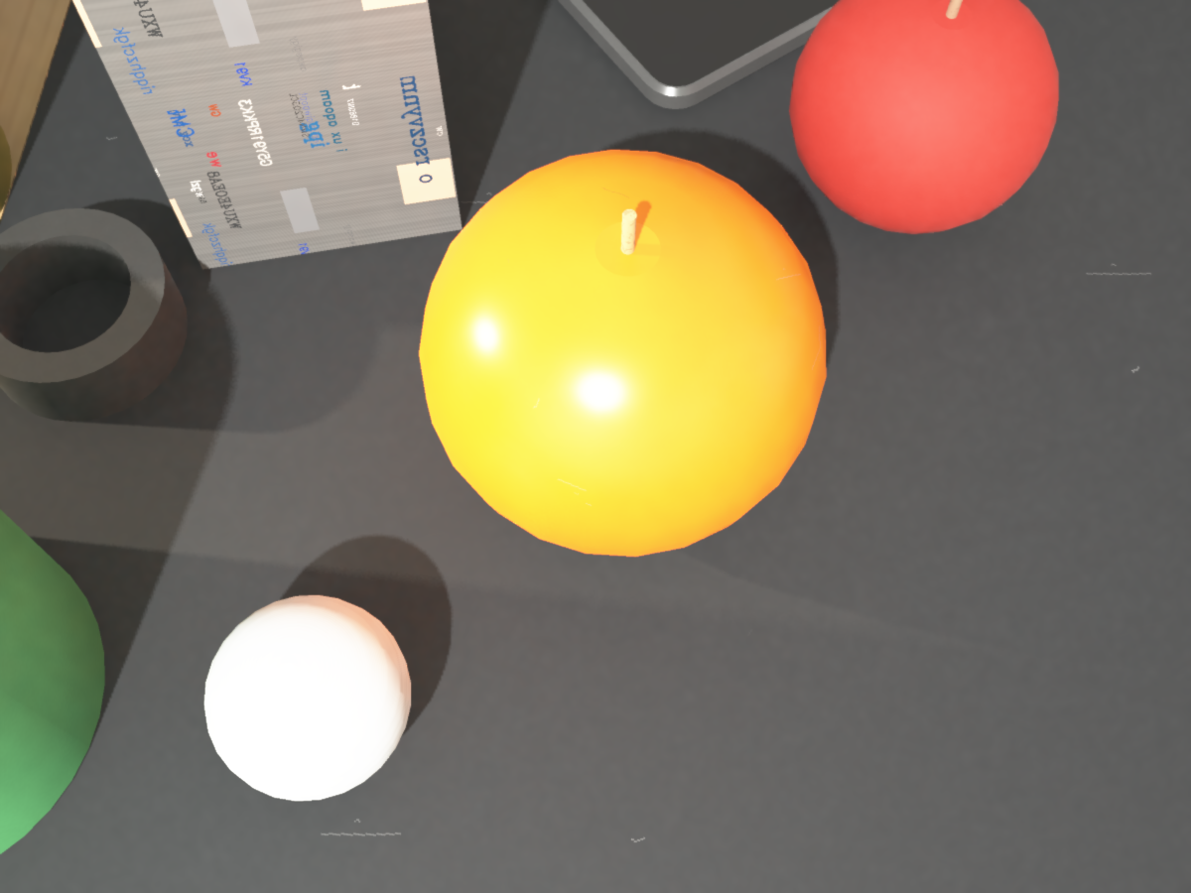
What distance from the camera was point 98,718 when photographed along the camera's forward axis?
27.2cm

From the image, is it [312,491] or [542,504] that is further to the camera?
[312,491]

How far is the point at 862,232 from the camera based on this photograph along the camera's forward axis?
1.076 ft

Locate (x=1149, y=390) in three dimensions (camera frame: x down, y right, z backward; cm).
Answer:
(-1.3, 13.3, -30.8)

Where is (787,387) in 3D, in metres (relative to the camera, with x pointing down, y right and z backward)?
(-0.011, 0.036, -0.241)

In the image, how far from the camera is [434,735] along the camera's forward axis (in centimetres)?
27.1

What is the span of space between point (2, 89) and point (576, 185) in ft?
0.63

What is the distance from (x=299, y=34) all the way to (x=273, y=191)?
50mm

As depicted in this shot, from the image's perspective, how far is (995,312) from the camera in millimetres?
318

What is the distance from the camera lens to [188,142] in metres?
0.28

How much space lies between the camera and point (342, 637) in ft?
0.80

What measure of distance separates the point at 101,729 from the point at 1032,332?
0.765 ft

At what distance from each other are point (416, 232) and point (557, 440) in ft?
0.37

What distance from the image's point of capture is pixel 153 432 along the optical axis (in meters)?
0.30

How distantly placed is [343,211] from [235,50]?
0.192 feet

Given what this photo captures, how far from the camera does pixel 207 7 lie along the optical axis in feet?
0.81

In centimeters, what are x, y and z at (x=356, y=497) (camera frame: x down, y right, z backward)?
(1.2, -5.5, -29.5)

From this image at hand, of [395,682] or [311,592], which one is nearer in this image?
[395,682]

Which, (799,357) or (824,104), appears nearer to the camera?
(799,357)

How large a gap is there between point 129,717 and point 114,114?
16.5 cm

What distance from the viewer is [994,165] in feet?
0.95
